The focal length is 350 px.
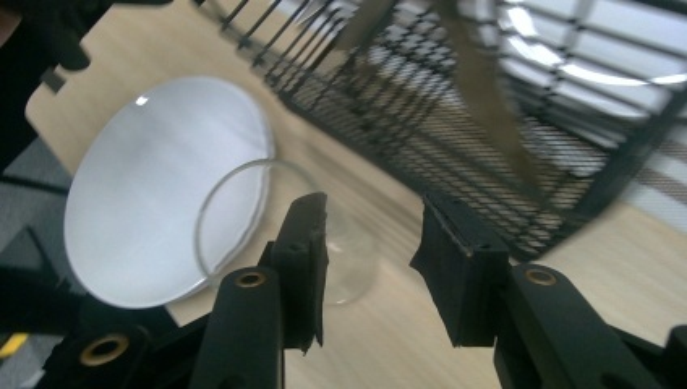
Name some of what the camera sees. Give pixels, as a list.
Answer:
- glass [273, 230]

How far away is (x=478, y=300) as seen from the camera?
7.4 centimetres

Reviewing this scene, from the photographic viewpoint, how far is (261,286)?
66 millimetres

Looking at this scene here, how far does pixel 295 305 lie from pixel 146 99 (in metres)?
0.34

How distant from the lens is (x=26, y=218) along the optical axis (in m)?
1.38

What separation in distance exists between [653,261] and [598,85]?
11.4 cm

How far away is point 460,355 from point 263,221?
0.17 meters

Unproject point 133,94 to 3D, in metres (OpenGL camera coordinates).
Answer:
(-0.226, 0.108, -0.376)

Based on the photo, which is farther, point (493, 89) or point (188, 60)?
point (188, 60)

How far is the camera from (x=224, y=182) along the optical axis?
288 millimetres

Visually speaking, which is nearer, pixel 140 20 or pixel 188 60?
pixel 188 60

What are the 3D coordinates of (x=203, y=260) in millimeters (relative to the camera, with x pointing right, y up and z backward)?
(-105, -49, -263)

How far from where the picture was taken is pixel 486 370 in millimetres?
203

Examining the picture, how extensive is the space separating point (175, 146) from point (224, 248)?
0.12 meters

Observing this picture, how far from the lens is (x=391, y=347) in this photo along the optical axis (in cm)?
22.3

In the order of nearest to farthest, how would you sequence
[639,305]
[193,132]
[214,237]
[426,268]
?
[426,268], [639,305], [214,237], [193,132]

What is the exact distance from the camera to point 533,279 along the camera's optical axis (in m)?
0.07

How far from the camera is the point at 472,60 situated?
0.434 feet
